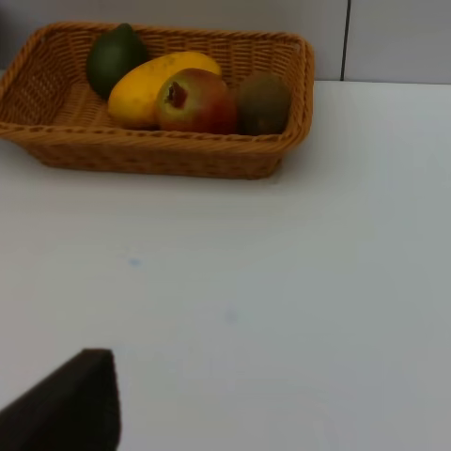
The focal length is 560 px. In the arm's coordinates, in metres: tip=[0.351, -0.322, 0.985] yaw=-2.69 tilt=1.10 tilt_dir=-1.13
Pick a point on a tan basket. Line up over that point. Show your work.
Tan basket: pixel (166, 155)
Going straight down, the gripper lands: below the image
Gap right in the image ≈ -0.119 m
Gap up in the image ≈ 0.338 m
Image right, in the arm's axes = (cos(yaw), sin(yaw)) = (cos(-2.69), sin(-2.69)) = (-0.900, -0.436)
Image up, in the arm's axes = (-sin(yaw), cos(yaw)) = (0.436, -0.900)
Move = gap right × image right + gap up × image up = -0.119 × (-0.900, -0.436) + 0.338 × (0.436, -0.900) = (0.254, -0.252) m
Goal = tip + move = (0.351, -0.322) + (0.254, -0.252) = (0.605, -0.574) m
Length of the move = √(0.254² + (-0.252)²) = 0.358 m
Lined up before moving (within 0.02 m)? 0.358 ≥ 0.02, so no
